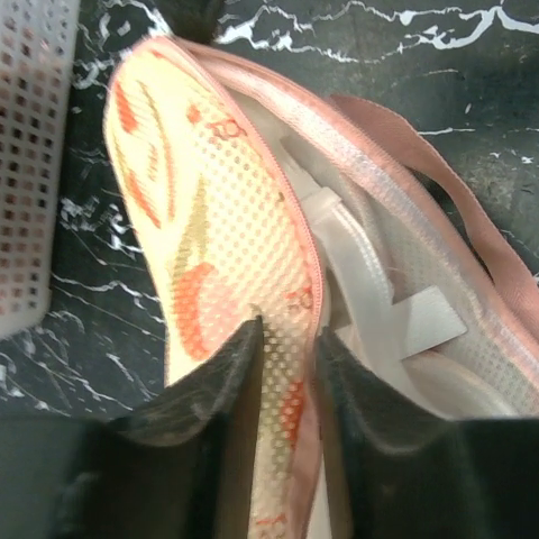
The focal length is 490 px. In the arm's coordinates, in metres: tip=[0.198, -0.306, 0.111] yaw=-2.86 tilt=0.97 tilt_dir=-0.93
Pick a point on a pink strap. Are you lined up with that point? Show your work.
Pink strap: at (387, 128)
Spot straight below the gripper: (387, 314)
Error right in the picture ≈ 0.000 m
Error up in the picture ≈ 0.091 m
Picture right, in the arm's axes = (cos(yaw), sin(yaw)) = (cos(-2.86), sin(-2.86)) = (-0.961, -0.278)
Picture up, in the arm's axes = (-sin(yaw), cos(yaw)) = (0.278, -0.961)
Move = error right × picture right + error up × picture up = 0.000 × (-0.961, -0.278) + 0.091 × (0.278, -0.961) = (0.025, -0.087) m
Target = tip + move = (0.198, -0.306) + (0.025, -0.087) = (0.223, -0.393) m
Distance to move = √(0.025² + (-0.087)²) = 0.091 m
Lined up (within 0.02 m)? 0.091 ≥ 0.02, so no
